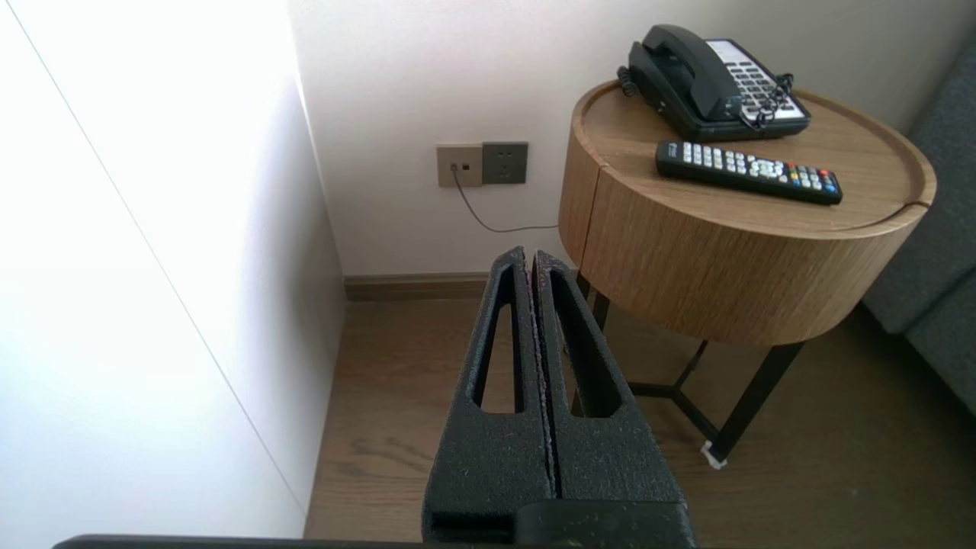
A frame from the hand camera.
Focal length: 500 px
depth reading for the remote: 0.49 metres
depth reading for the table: 0.47 metres
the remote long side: 0.18 metres
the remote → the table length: 0.10 metres
